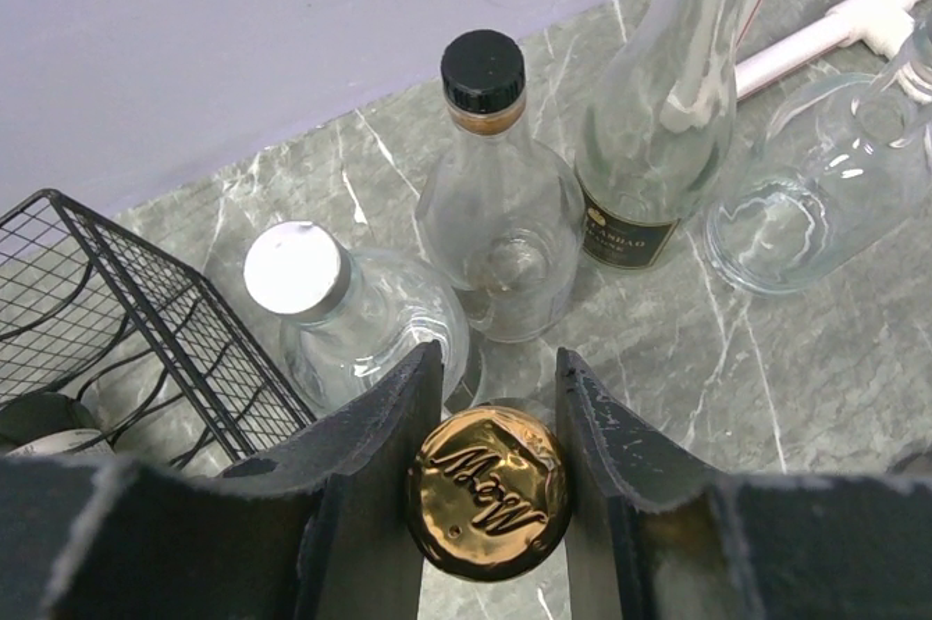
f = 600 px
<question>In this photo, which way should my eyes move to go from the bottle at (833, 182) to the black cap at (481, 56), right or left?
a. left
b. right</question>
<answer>a</answer>
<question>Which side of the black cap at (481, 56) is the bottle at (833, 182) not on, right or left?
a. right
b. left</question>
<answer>b</answer>
